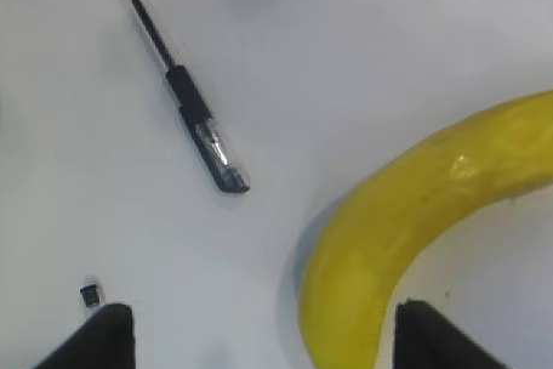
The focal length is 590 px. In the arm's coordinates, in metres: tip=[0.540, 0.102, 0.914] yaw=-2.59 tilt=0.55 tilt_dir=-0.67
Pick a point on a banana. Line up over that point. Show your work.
Banana: pixel (516, 147)
Going straight down, the gripper lands at: (318, 311)
Gap right in the picture ≈ 0.073 m
Gap up in the picture ≈ 0.060 m
Picture right, in the arm's axes = (cos(yaw), sin(yaw)) = (cos(-2.59), sin(-2.59)) = (-0.852, -0.524)
Picture up, in the arm's axes = (-sin(yaw), cos(yaw)) = (0.524, -0.852)
Move = gap right * picture right + gap up * picture up = 0.073 * (-0.852, -0.524) + 0.060 * (0.524, -0.852) = (-0.031, -0.089) m
New position = tip + move = (0.540, 0.102) + (-0.031, -0.089) = (0.509, 0.013) m
Distance to move = sqrt((-0.031)^2 + (-0.089)^2) = 0.094 m
Lined up to begin with (within 0.02 m)? 0.094 >= 0.02, so no
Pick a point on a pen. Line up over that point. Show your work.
Pen: pixel (198, 119)
Going straight down, the gripper lands at: (318, 311)
Gap right in the picture ≈ -0.056 m
Gap up in the picture ≈ 0.083 m
Picture right, in the arm's axes = (cos(yaw), sin(yaw)) = (cos(-2.59), sin(-2.59)) = (-0.852, -0.524)
Picture up, in the arm's axes = (-sin(yaw), cos(yaw)) = (0.524, -0.852)
Move = gap right * picture right + gap up * picture up = -0.056 * (-0.852, -0.524) + 0.083 * (0.524, -0.852) = (0.091, -0.041) m
New position = tip + move = (0.540, 0.102) + (0.091, -0.041) = (0.631, 0.061) m
Distance to move = sqrt(0.091^2 + (-0.041)^2) = 0.100 m
Lined up to begin with (within 0.02 m)? 0.100 >= 0.02, so no
